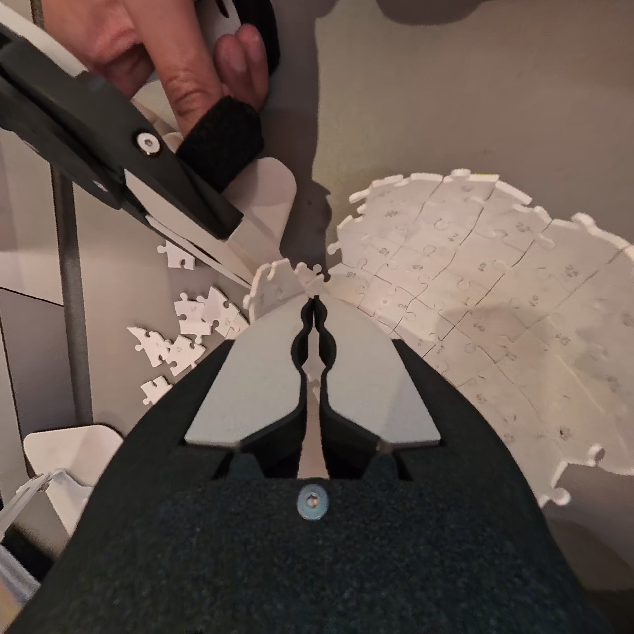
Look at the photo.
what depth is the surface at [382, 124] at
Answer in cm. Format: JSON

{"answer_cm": 15.0}

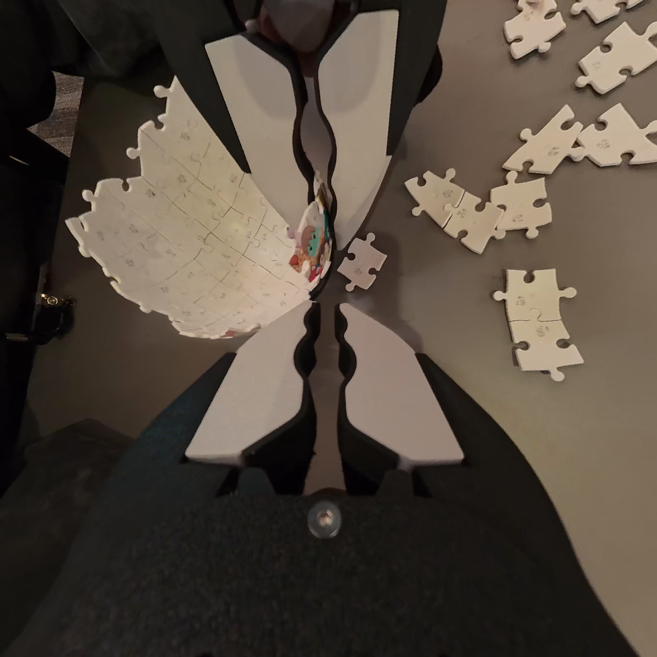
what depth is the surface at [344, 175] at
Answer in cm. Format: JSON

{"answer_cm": 12.0}

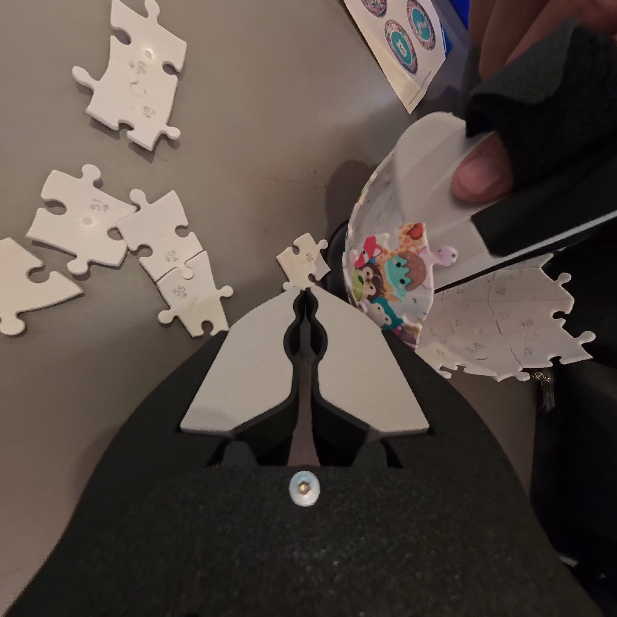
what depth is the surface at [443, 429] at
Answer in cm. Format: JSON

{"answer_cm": 6.3}

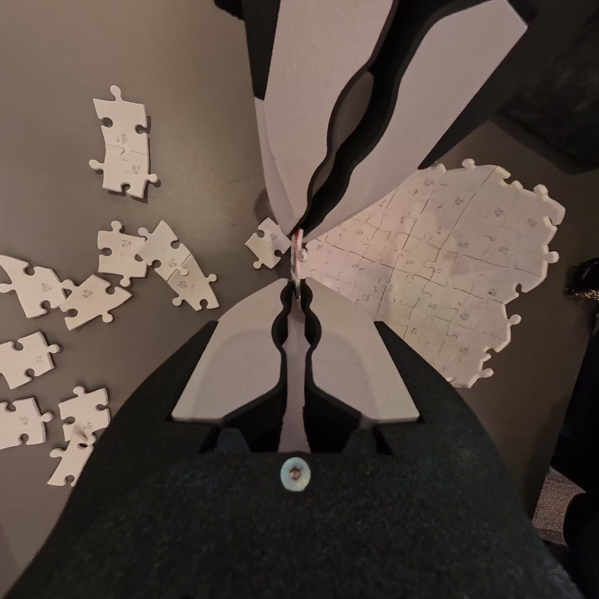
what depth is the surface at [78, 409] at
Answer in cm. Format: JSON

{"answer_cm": 16.6}

